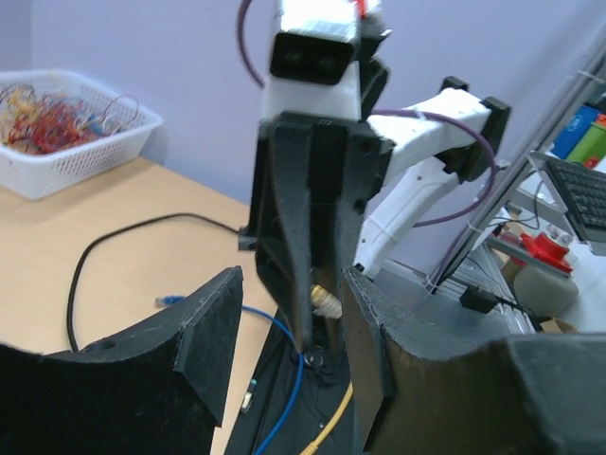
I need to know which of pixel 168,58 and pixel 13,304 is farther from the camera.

pixel 168,58

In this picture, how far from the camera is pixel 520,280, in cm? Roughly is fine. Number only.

254

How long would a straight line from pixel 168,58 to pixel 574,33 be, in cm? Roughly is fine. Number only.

76

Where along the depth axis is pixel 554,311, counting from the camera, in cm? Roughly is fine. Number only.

263

